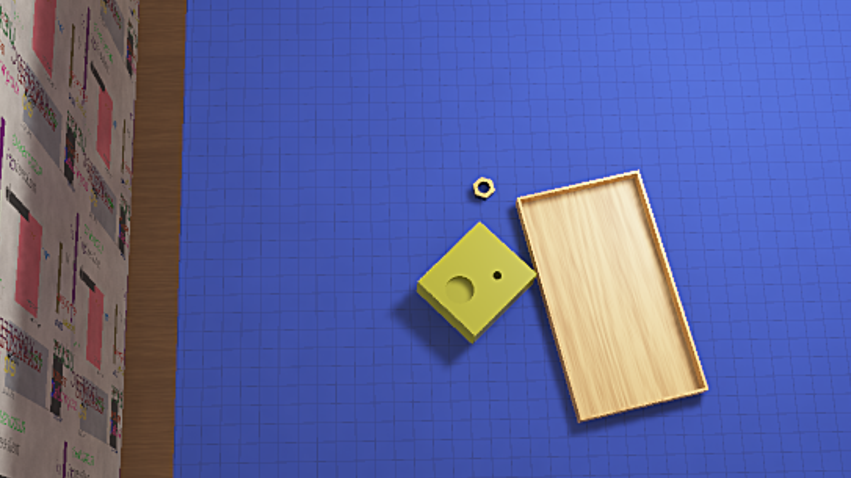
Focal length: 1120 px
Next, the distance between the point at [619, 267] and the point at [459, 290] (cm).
16
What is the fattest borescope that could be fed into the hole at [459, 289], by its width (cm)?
3
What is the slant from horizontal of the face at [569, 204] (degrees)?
0
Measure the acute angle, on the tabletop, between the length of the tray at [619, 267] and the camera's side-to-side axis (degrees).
76
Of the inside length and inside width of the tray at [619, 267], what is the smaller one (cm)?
12
